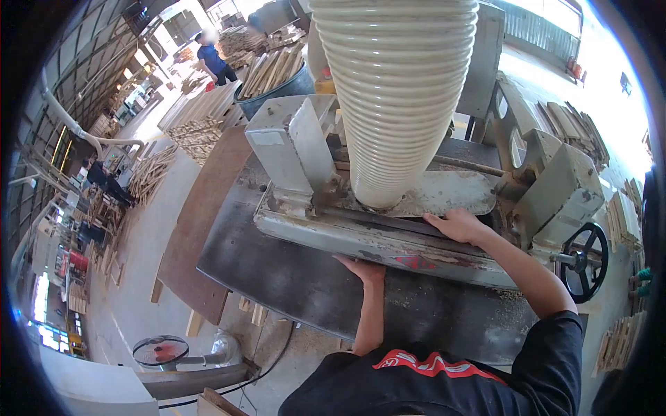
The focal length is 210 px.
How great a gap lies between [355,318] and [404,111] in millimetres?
566

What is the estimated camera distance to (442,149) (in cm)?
74.4

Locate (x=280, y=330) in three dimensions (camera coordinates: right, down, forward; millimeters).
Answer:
(-380, 818, 1372)

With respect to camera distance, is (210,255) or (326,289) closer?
(326,289)

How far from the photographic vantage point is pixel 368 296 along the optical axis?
0.519m

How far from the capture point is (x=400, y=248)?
45.7 cm

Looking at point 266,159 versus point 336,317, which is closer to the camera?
point 266,159

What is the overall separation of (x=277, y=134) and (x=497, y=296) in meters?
0.727

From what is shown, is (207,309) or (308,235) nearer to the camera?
(308,235)

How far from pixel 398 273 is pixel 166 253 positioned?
1.261 meters

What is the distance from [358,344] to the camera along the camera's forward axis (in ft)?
1.390

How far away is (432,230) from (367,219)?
14.8cm

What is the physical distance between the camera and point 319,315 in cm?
59.6

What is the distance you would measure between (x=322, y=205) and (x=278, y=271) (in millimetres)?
317

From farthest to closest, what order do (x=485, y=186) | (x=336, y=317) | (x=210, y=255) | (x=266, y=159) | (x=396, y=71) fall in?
(x=210, y=255) > (x=336, y=317) > (x=485, y=186) > (x=266, y=159) > (x=396, y=71)

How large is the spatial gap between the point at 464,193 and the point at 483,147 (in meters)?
0.464

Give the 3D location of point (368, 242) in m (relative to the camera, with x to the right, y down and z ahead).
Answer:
(0.081, 0.055, 0.481)

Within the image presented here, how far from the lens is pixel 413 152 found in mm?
214

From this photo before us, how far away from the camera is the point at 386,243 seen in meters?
0.467

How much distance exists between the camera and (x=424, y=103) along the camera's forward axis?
0.137 meters

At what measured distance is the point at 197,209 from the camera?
41.52 inches

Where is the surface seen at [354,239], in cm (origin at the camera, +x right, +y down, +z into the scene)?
(5.0, 5.0, 49.4)

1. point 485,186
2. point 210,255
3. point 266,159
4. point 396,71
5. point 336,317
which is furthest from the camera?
point 210,255
